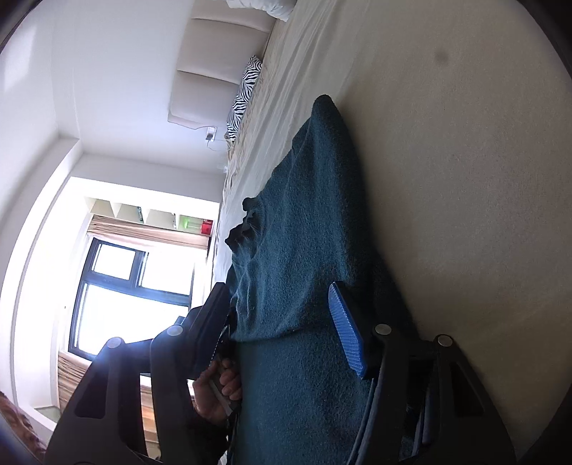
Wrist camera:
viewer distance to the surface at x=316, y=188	6.9 inches
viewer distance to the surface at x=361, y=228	4.8 inches
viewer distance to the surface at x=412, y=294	3.5 inches
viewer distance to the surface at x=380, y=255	4.5 inches
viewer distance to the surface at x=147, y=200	77.9 inches
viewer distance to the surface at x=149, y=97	54.6 inches
